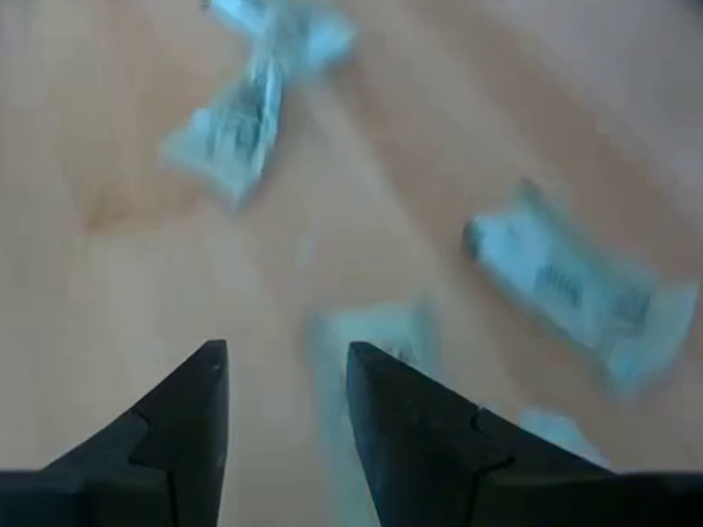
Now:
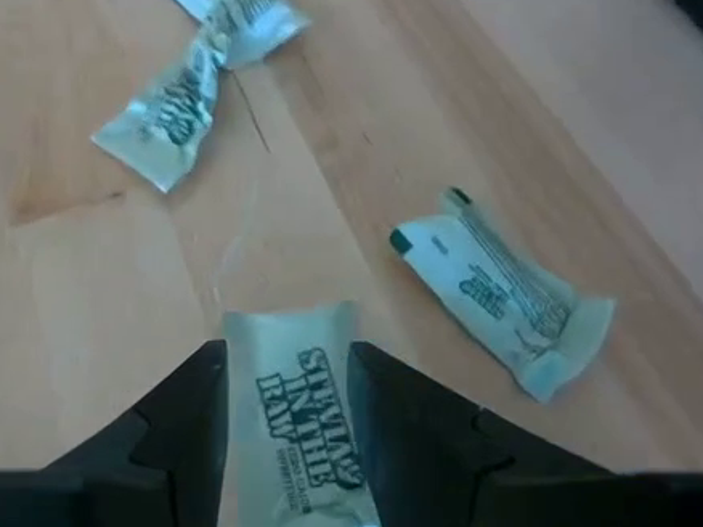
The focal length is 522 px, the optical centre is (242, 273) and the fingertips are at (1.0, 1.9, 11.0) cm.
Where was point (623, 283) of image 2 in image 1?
[701, 268]
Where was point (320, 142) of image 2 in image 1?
[381, 149]
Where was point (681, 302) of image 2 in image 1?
out of view
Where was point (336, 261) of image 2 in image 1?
[406, 260]
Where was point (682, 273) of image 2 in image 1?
out of view
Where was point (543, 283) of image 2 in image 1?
[619, 271]
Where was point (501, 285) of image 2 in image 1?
[578, 273]
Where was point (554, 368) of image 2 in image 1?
[638, 356]
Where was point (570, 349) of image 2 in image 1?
[653, 336]
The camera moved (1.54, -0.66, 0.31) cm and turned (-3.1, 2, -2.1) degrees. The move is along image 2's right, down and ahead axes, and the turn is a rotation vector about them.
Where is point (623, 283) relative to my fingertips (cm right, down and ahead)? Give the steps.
Match in image 1: (701, 268)
Lens distortion: small
Corrected for the turn = (701, 268) rotated by (3.1, -2, 2.1) degrees = (671, 256)
Disparity in x = 671 - 623 = 48 px
Pixels from centre = 671 - 242 = 429 px
Depth = (focal length * move right - pixels from centre * move ahead) / disparity = (522 * 1.54 - 429 * 0.31) / 48 = (803.88 - 132.99) / 48 = 670.89 / 48 = 14.0 cm
Right of the camera: about 10.4 cm
Down from the camera: about 0.3 cm
From the fingertips = (right, down, depth) - fingertips = (10.4, 0.3, 14.0) - (1.0, 1.9, 11.0) = (9.4, -1.6, 3.0) cm
Is that point where the fingertips would close? no
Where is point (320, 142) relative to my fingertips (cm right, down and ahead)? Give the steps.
Match in image 1: (381, 149)
Lens distortion: small
Corrected for the turn = (381, 149) rotated by (3.1, -2, 2.1) degrees = (368, 125)
Disparity in x = 368 - 320 = 48 px
Pixels from centre = 368 - 242 = 126 px
Depth = (focal length * move right - pixels from centre * move ahead) / disparity = (522 * 1.54 - 126 * 0.31) / 48 = (803.88 - 39.06) / 48 = 764.82 / 48 = 15.9 cm
Right of the camera = (x - centre x) * depth / focal length = (320 - 242) * 15.9 / 522 = 2.4 cm
Down from the camera = (y - centre y) * depth / focal length = (142 - 273) * 15.9 / 522 = -4.0 cm
From the fingertips = (right, down, depth) - fingertips = (2.4, -4.0, 15.9) - (1.0, 1.9, 11.0) = (1.4, -5.9, 4.9) cm
Is that point where the fingertips would close? no
